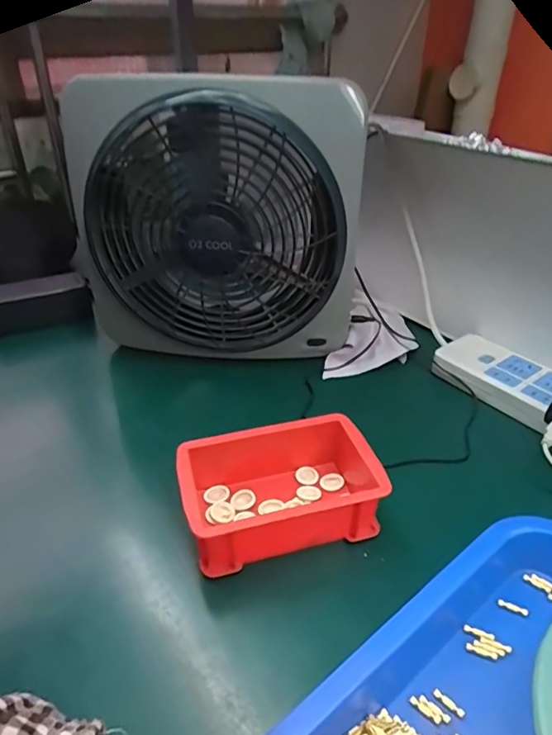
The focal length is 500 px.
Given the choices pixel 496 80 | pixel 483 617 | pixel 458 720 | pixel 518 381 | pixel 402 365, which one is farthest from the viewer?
pixel 496 80

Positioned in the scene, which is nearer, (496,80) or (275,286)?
(275,286)

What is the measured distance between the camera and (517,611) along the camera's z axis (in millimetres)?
340

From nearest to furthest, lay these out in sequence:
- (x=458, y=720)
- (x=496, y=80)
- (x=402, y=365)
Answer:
(x=458, y=720) < (x=402, y=365) < (x=496, y=80)

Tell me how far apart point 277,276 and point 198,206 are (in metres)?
0.11

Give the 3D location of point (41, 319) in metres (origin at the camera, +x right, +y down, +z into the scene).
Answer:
(-0.328, -0.068, 0.703)

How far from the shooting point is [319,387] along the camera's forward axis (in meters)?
0.58

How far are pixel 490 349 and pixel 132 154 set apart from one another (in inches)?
17.57

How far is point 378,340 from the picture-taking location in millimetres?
604

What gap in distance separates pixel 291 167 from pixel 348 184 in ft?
0.19

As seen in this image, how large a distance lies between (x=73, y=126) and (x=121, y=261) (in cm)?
13.9

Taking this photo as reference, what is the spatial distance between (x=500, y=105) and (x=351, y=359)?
85.36 inches

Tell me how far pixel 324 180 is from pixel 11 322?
47.3cm

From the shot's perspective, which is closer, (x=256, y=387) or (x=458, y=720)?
(x=458, y=720)

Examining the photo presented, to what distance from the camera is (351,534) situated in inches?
15.22

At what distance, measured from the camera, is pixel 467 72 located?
7.324ft

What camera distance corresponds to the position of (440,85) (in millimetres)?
2136

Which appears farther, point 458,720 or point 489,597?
point 489,597

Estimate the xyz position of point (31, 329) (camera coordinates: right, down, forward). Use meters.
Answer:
(-0.342, -0.054, 0.703)

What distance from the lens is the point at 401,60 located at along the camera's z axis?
7.952ft

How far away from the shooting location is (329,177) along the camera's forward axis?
48.8 centimetres

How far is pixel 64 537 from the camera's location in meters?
0.89

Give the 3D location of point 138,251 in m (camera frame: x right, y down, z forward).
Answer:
(-0.152, -0.129, 0.556)
